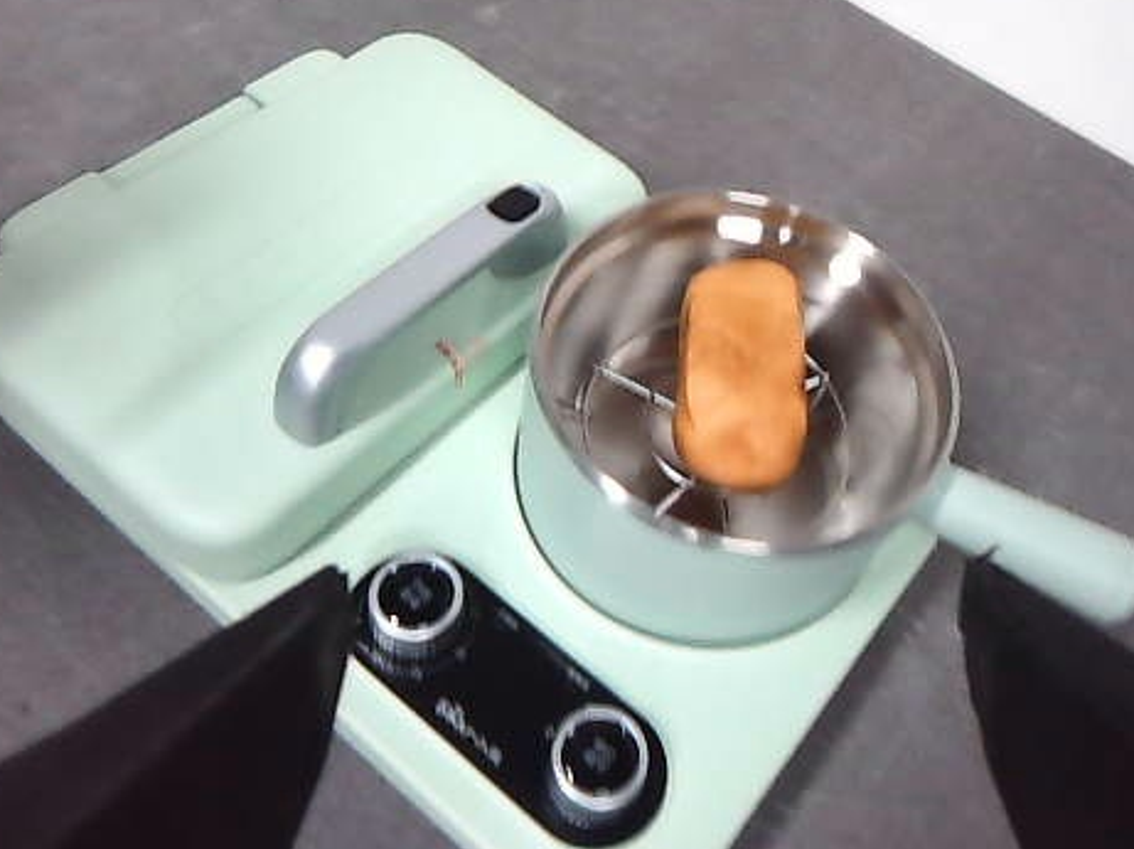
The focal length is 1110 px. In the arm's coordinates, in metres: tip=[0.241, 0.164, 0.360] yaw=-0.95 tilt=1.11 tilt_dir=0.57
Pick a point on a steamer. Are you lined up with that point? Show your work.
Steamer: pixel (694, 572)
Where the gripper would land if lowered vertically: below the picture
Offset right in the picture ~ 0.038 m
Offset up in the picture ~ 0.128 m
Picture right, in the arm's axes = (cos(yaw), sin(yaw)) = (cos(-0.95), sin(-0.95)) = (0.582, -0.813)
Picture up, in the arm's axes = (-sin(yaw), cos(yaw)) = (0.813, 0.582)
Move = offset right * picture right + offset up * picture up = 0.038 * (0.582, -0.813) + 0.128 * (0.813, 0.582) = (0.126, 0.044) m
Goal = tip + move = (0.241, 0.164) + (0.126, 0.044) = (0.367, 0.208) m
Length of the move = sqrt(0.126**2 + 0.044**2) = 0.133 m
Lined up (within 0.02 m)? 0.133 >= 0.02, so no
